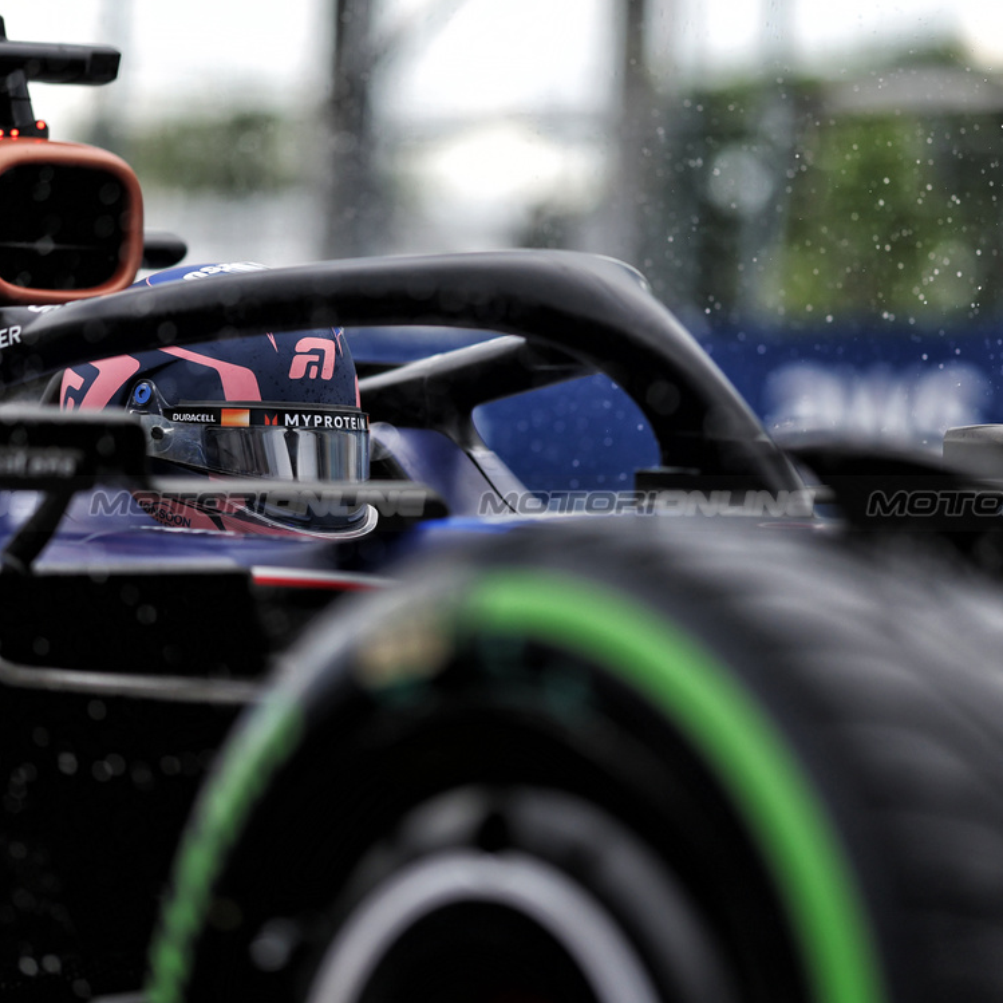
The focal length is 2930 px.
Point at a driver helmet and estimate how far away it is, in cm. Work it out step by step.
Location: (243, 421)
Edge pixels: (66, 370), (366, 476)
Apparent size = sqrt((366 - 66)^2 + (476 - 370)^2) = 318 px
Physical size ≈ 27.0 cm
Distance from the camera = focal length * physical size / apparent size = 2930 * 27.0 / 318 = 248.8 cm
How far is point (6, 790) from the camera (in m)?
1.878
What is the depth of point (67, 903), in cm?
188.6
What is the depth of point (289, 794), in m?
1.546
